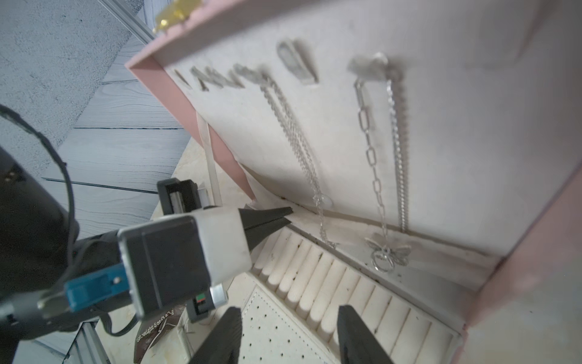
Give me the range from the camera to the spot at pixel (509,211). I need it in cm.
Approximately 7.4 centimetres
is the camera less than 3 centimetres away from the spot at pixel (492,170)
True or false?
False
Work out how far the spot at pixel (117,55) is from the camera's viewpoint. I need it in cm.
Approximately 53.5 centimetres
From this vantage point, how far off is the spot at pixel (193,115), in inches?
Approximately 6.8 inches
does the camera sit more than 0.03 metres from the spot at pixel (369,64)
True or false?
True
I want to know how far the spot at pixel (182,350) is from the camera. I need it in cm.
Approximately 32.7 centimetres
